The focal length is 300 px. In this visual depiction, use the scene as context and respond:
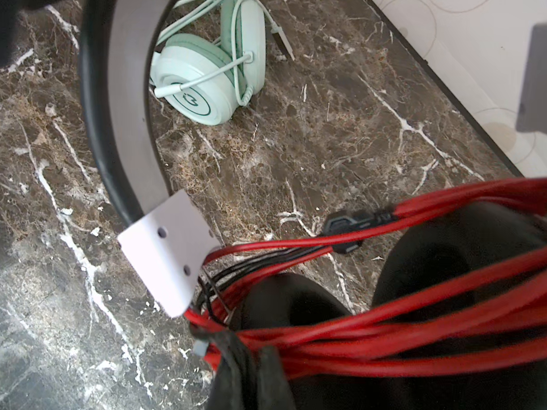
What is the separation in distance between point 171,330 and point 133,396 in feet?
0.234

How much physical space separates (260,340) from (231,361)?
0.015 metres

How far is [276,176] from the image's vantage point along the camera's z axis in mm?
400

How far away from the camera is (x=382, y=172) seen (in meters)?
0.441

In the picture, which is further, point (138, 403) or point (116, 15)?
point (138, 403)

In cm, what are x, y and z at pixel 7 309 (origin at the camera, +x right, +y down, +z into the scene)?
(-28.1, 10.3, 30.2)

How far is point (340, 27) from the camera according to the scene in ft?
1.522

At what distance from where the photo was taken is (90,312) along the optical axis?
321 mm

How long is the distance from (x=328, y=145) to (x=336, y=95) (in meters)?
0.075

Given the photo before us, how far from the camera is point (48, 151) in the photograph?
333mm

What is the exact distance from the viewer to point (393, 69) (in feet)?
1.560

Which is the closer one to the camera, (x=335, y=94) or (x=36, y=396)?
(x=36, y=396)

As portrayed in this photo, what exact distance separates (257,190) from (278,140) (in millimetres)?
73

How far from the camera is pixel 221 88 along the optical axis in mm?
306

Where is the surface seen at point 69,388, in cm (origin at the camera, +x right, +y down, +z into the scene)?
(-21.3, 17.9, 30.7)

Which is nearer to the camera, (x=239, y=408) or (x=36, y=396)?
(x=239, y=408)

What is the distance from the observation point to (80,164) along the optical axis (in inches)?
13.39
